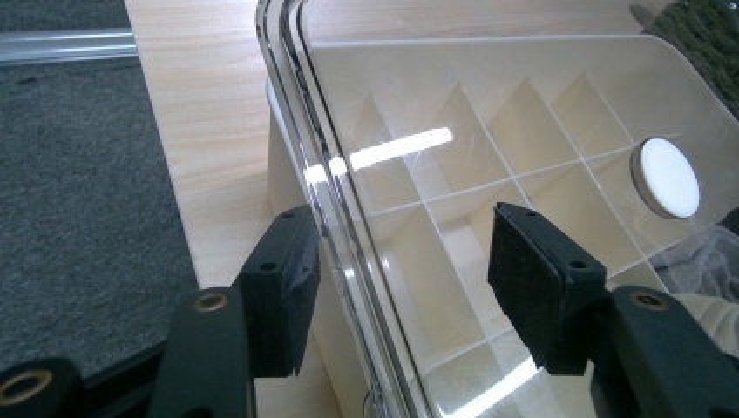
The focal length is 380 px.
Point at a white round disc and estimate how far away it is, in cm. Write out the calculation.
Pixel: (668, 175)
Edge pixels: (645, 140), (684, 218)
Size in the image = sqrt((684 - 645)^2 + (218 - 140)^2) = 87 px
Real size ≈ 3.4 cm
Distance = focal length * real size / size in the image = 380 * 3.4 / 87 = 14.9 cm
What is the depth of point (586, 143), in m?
0.27
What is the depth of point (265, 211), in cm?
19.8
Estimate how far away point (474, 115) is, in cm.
20.8
